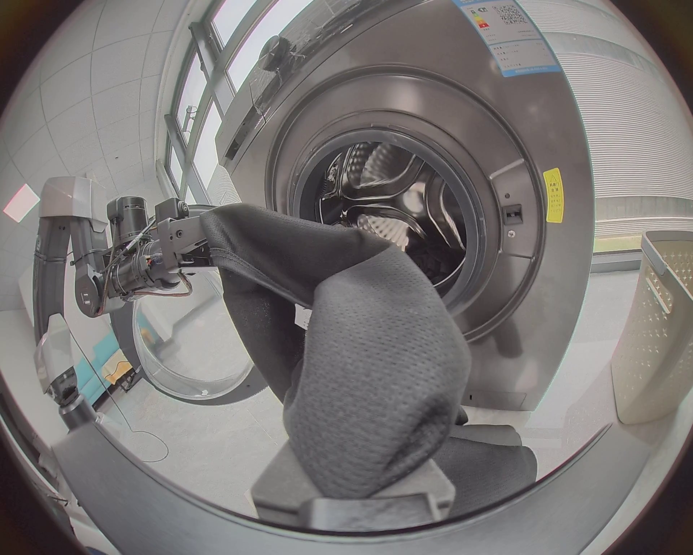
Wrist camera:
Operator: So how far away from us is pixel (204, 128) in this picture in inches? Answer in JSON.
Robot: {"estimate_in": 50.9}
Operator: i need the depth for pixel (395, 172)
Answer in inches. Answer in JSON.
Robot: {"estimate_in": 17.8}
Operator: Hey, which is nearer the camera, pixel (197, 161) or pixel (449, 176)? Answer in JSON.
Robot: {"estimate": "pixel (449, 176)"}
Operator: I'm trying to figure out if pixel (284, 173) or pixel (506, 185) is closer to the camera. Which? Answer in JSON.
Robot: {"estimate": "pixel (506, 185)"}
